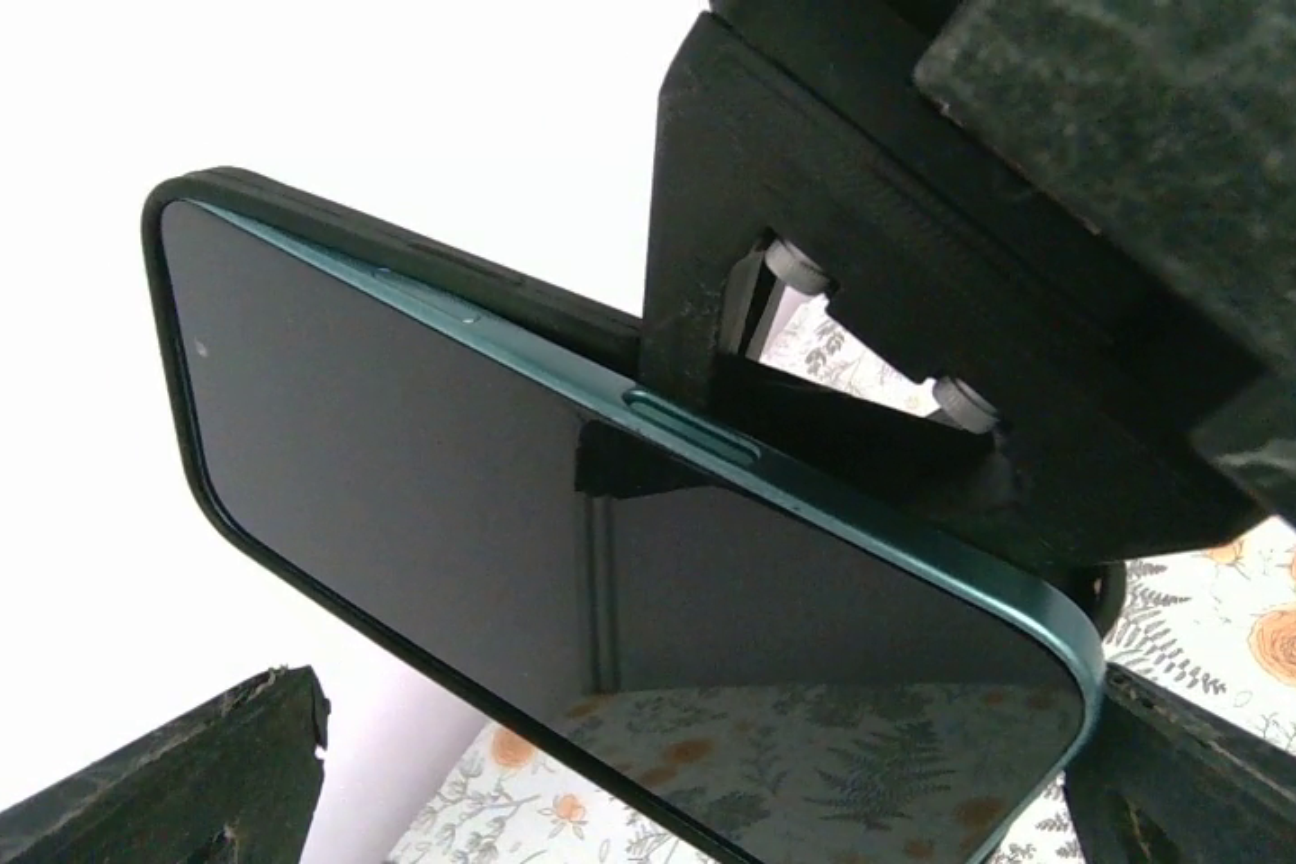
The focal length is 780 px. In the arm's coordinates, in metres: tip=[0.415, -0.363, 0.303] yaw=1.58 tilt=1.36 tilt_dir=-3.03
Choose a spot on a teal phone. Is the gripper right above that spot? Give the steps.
Teal phone: at (593, 560)
Spot straight below the gripper: (755, 785)
Error right in the picture: about -0.008 m
Error up in the picture: about 0.018 m
Picture right, in the arm's axes = (cos(yaw), sin(yaw)) = (cos(1.58), sin(1.58)) = (-0.009, 1.000)
Picture up, in the arm's axes = (-sin(yaw), cos(yaw)) = (-1.000, -0.009)
Move = error right * picture right + error up * picture up = -0.008 * (-0.009, 1.000) + 0.018 * (-1.000, -0.009) = (-0.018, -0.008) m
Goal = tip + move = (0.415, -0.363) + (-0.018, -0.008) = (0.397, -0.371) m
Distance to move = sqrt((-0.018)^2 + (-0.008)^2) = 0.01970 m
Lined up (within 0.02 m)? 0.01970 < 0.02, so yes
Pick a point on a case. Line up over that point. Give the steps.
Case: at (359, 224)
Spot straight below the gripper: (755, 785)
Error right in the picture: about -0.024 m
Error up in the picture: about 0.050 m
Picture right, in the arm's axes = (cos(yaw), sin(yaw)) = (cos(1.58), sin(1.58)) = (-0.009, 1.000)
Picture up, in the arm's axes = (-sin(yaw), cos(yaw)) = (-1.000, -0.009)
Move = error right * picture right + error up * picture up = -0.024 * (-0.009, 1.000) + 0.050 * (-1.000, -0.009) = (-0.050, -0.024) m
Goal = tip + move = (0.415, -0.363) + (-0.050, -0.024) = (0.365, -0.387) m
Distance to move = sqrt((-0.050)^2 + (-0.024)^2) = 0.055 m
Lined up already (within 0.02 m)? 0.055 >= 0.02, so no
